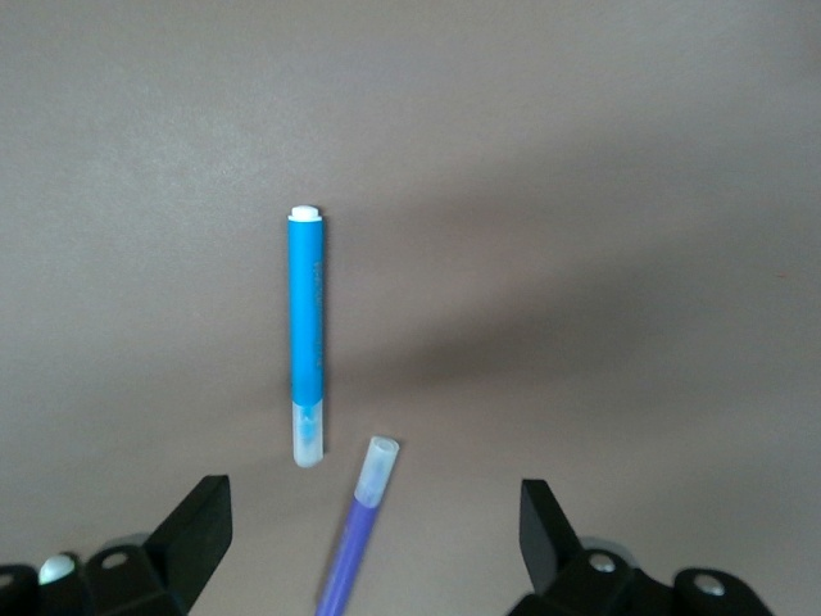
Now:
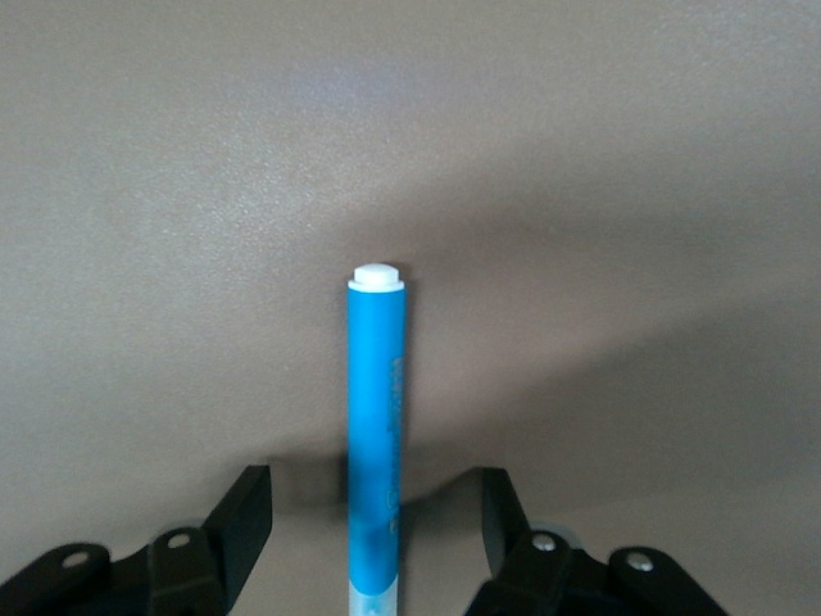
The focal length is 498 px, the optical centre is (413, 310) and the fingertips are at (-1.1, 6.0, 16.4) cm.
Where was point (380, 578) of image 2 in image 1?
[311, 395]
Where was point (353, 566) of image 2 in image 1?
[294, 388]
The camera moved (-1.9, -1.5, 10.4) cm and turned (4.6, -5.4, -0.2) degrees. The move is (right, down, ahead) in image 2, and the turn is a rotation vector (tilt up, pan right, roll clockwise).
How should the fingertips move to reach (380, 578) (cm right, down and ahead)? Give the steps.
In image 1: (311, 395)
Lens distortion: small
With the camera's turn undone = (311, 395) rotated by (-4.6, 5.4, 0.2) degrees = (357, 435)
Disparity in y = 435 − 578 = -143 px
Pixels from centre = 435 − 310 = 125 px
Depth = (focal length × move down − pixels from centre × move ahead) ÷ disparity = (498 × (-1.5) − 125 × 10.4) ÷ (-143) = (-747 − 1300) ÷ (-143) = -2047 ÷ (-143) = 14.3 cm
Right of the camera = (x − centre x) × depth ÷ focal length = (380 − 413) × 14.3 ÷ 498 = -0.9 cm
Down from the camera = (y − centre y) × depth ÷ focal length = (578 − 310) × 14.3 ÷ 498 = 7.7 cm
Offset = (right, down, depth) − fingertips = (-0.9, 7.7, 14.3) − (-1.1, 6.0, 16.4) = (0.2, 1.7, -2.1) cm
Between the fingers? maybe
